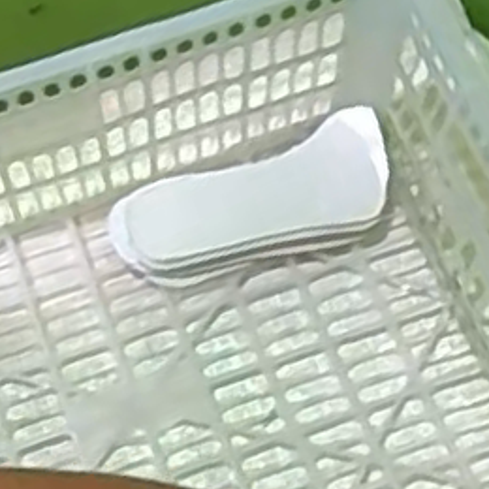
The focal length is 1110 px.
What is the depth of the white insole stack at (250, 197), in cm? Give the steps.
Edge pixels: (120, 259), (388, 156)
Real span ~ 18.3 cm
Span in pixels = sqrt((388 - 120)**2 + (259 - 156)**2) = 287 px
Distance = focal length * real span / span in pixels = 1110 * 18.3 / 287 = 70.8 cm
